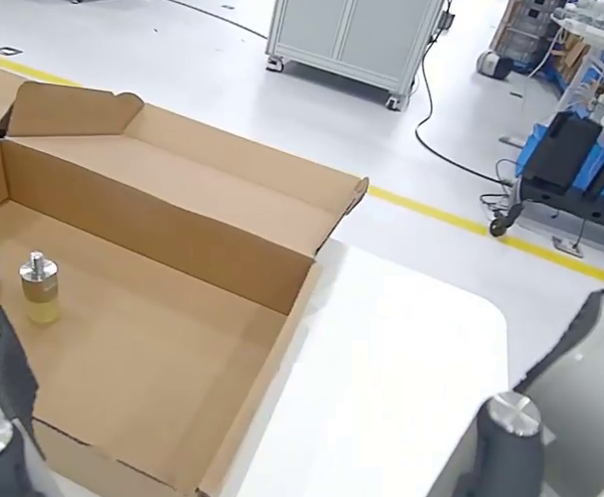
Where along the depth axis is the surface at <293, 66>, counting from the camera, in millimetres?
2955 millimetres
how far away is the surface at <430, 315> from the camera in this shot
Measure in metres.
0.477 metres
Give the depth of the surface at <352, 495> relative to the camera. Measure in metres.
0.310 metres
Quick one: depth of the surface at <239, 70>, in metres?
2.700 metres
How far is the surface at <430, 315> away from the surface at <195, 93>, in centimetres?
209.4 centimetres
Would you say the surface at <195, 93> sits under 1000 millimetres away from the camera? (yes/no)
no
